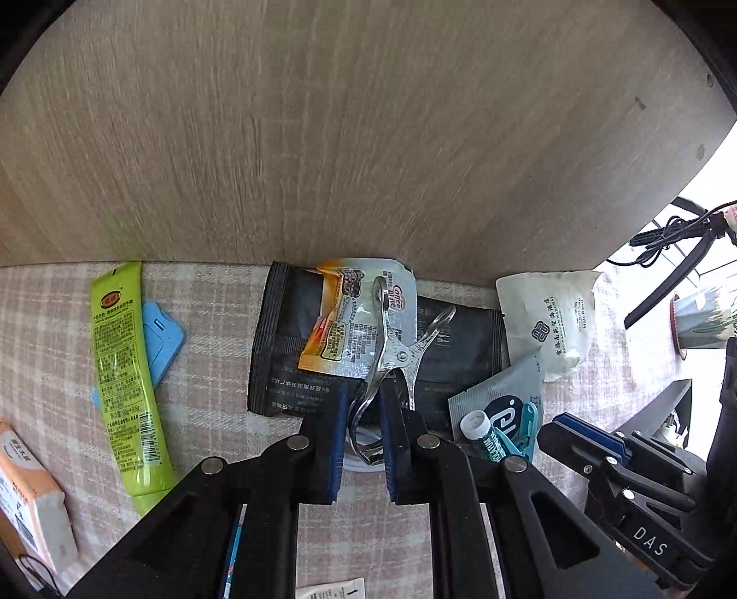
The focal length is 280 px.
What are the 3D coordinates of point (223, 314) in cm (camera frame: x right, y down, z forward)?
(-7.2, 0.1, 13.1)

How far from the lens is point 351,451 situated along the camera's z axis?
4.72 inches

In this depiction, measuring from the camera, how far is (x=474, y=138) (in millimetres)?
65

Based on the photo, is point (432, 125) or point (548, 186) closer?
point (432, 125)

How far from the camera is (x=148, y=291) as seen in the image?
0.122 meters

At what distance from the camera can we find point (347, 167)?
0.076 metres

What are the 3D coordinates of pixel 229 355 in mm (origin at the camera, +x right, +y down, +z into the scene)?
(-67, 22, 128)

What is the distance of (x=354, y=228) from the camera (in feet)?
0.351

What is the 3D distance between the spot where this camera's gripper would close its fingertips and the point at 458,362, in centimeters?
5.1

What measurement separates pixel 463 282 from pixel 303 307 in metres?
0.090

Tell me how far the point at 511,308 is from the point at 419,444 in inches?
4.15

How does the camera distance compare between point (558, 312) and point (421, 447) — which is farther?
point (558, 312)

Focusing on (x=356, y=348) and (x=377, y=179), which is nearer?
(x=377, y=179)

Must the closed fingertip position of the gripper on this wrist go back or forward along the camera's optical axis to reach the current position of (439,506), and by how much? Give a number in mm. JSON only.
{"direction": "back", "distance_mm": 79}

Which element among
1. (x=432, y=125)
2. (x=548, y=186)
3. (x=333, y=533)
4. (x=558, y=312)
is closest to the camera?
(x=432, y=125)

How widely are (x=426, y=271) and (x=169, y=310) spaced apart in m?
0.138

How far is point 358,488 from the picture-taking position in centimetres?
12.7

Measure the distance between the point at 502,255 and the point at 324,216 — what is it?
8.7 cm

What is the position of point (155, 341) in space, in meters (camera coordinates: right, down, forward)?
(-0.108, 0.016, 0.117)

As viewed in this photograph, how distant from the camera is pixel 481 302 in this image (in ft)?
0.539

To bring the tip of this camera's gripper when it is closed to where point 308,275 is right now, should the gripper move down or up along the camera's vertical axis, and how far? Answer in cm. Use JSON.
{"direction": "up", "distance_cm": 5.2}

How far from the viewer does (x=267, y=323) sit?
125mm

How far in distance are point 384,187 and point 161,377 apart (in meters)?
0.137

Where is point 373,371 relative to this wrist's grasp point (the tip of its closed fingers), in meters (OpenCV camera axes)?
(0.004, -0.008, -0.007)

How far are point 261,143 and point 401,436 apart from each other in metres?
0.094

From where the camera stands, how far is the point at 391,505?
5.05 inches

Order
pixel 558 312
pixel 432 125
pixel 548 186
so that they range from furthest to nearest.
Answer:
pixel 558 312 > pixel 548 186 > pixel 432 125
